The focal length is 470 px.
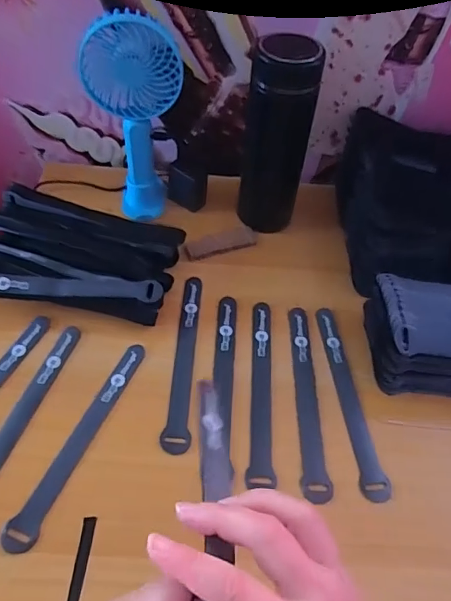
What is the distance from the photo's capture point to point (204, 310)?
518 millimetres

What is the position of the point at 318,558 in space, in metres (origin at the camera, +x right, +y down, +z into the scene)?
(0.046, 0.127, 0.233)

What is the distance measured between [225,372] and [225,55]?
38.9 centimetres

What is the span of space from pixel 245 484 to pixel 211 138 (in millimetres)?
464

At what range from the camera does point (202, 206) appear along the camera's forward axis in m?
0.638

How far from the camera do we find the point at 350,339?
505 millimetres

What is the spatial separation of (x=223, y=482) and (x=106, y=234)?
343 millimetres

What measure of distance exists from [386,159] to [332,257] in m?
0.129

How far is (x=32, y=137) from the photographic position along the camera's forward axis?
2.214 ft

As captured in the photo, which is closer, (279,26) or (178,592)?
(178,592)

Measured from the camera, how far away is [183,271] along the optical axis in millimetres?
550

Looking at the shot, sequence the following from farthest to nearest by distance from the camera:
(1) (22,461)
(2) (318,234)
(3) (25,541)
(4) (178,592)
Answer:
(2) (318,234) → (1) (22,461) → (3) (25,541) → (4) (178,592)

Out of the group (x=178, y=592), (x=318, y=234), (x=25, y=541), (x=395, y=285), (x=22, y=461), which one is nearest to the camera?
(x=178, y=592)

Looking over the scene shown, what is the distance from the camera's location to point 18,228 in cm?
52.8

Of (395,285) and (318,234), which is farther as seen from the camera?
(318,234)

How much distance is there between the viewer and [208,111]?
24.89 inches

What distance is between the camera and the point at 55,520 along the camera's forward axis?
1.235ft

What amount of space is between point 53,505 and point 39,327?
0.182m

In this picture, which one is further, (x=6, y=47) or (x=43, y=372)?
(x=6, y=47)

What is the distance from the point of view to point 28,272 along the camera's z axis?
1.668 ft

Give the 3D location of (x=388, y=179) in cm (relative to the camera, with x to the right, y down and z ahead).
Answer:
(17.9, -13.3, 52.0)

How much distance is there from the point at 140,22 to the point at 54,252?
0.832 feet

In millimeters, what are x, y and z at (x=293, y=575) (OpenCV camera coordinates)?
(31, 128, 220)
